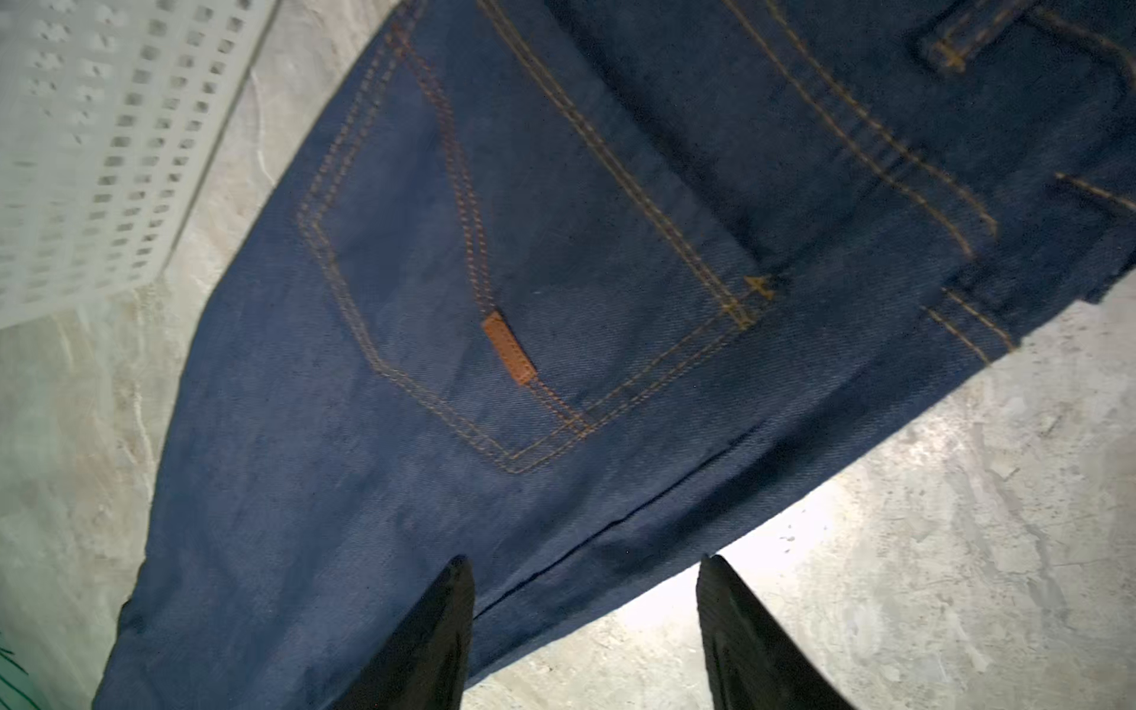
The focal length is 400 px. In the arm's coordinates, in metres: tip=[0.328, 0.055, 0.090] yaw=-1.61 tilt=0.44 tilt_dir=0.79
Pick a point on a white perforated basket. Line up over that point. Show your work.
White perforated basket: pixel (120, 75)
Spot straight below the gripper: (631, 460)
Error right in the image: about -0.192 m
Error up in the image: about 0.137 m
Image right, in the arm's axes = (cos(yaw), sin(yaw)) = (cos(-1.61), sin(-1.61)) = (-0.039, -0.999)
Image up, in the arm's axes = (-sin(yaw), cos(yaw)) = (0.999, -0.039)
Move = error right * image right + error up * image up = -0.192 * (-0.039, -0.999) + 0.137 * (0.999, -0.039) = (0.144, 0.186) m
Goal = tip + move = (0.328, 0.055) + (0.144, 0.186) = (0.472, 0.241) m
Distance to move = sqrt(0.144^2 + 0.186^2) = 0.235 m
Lined up already (within 0.02 m)? 0.235 >= 0.02, so no
